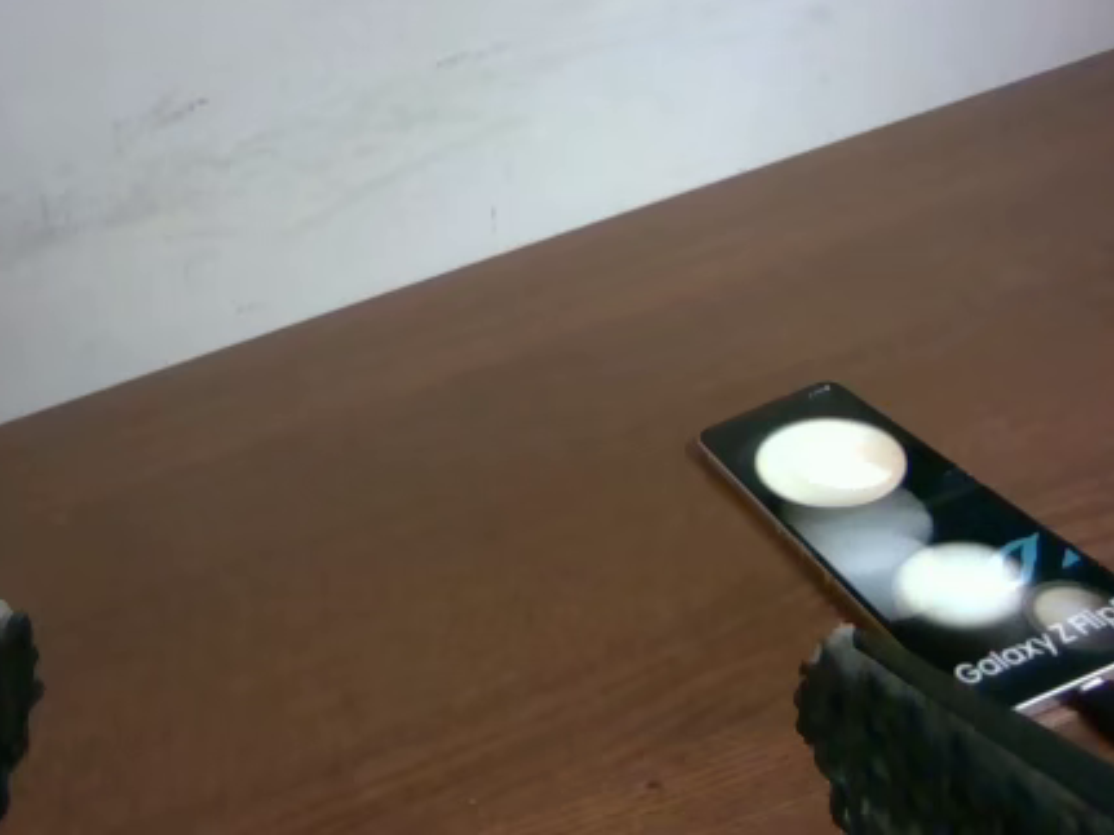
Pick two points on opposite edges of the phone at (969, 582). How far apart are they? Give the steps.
True span ≈ 16.8 cm
Opposite edges: (732, 418), (1106, 677)
Apparent span = √((1106 − 732)² + (677 − 418)²) = 455 px
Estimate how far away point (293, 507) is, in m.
0.431
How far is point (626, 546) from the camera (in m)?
0.343
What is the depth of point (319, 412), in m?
0.509
